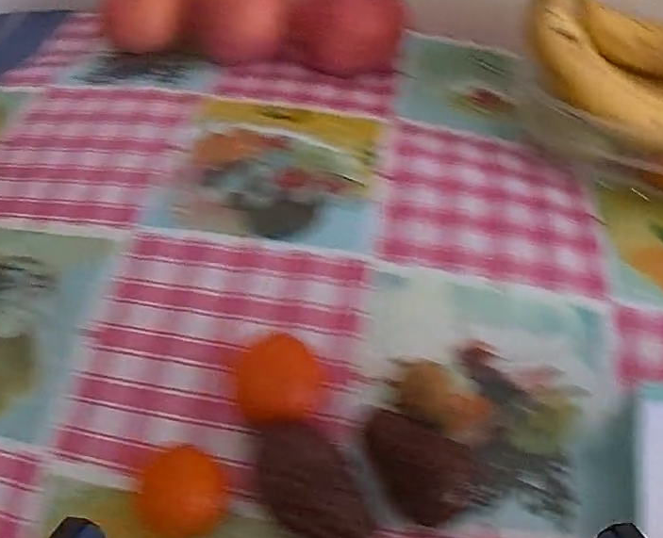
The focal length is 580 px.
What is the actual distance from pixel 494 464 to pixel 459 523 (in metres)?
0.031

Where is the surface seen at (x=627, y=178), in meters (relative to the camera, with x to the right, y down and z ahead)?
(0.193, -0.065, 0.343)

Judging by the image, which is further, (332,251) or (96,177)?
(96,177)

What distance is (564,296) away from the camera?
274 millimetres

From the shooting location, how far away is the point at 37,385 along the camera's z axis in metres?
0.234

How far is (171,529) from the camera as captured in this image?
182 mm

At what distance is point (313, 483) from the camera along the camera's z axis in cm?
18.8

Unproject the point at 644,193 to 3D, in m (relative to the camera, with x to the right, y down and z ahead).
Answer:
(0.202, -0.055, 0.337)

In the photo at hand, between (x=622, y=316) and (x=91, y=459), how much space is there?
0.854 ft

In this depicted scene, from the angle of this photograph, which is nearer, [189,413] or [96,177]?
[189,413]

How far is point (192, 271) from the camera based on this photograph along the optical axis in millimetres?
276

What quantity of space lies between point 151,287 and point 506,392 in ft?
0.568

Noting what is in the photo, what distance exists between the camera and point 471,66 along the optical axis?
1.362 feet

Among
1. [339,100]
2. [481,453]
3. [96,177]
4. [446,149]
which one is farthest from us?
[339,100]

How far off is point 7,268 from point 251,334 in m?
0.142

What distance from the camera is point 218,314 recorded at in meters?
0.263

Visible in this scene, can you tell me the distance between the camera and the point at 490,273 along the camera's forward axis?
0.921ft

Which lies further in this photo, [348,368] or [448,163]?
[448,163]

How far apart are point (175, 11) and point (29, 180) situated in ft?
0.540

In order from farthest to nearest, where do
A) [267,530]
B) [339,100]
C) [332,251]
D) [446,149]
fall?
[339,100], [446,149], [332,251], [267,530]

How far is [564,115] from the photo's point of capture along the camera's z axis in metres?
0.302

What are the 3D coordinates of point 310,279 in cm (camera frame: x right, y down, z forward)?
(-1.0, 0.5, 27.5)

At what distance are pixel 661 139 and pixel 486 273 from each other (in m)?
0.138
